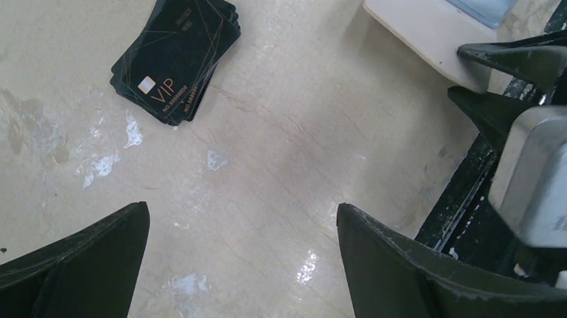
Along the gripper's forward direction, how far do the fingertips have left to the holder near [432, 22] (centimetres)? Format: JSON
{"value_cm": 16.8}
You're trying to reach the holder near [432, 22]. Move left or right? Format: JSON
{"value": "right"}
